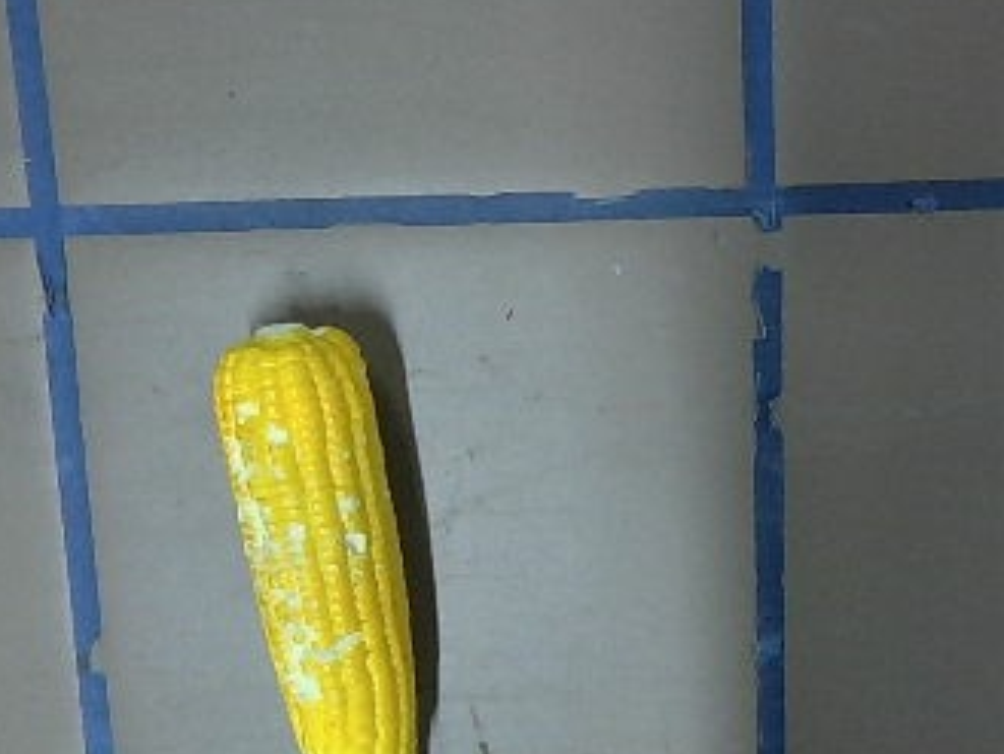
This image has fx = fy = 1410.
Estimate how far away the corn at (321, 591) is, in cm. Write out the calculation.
True size ≈ 4.7 cm
Edge pixels: (257, 604), (404, 575)
Apparent size = √((404 − 257)² + (604 − 575)²) = 150 px
Distance = focal length × true size / apparent size = 1410 × 4.7 / 150 = 44.2 cm
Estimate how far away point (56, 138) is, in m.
0.47
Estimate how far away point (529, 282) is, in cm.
47.2
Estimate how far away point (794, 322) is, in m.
0.47
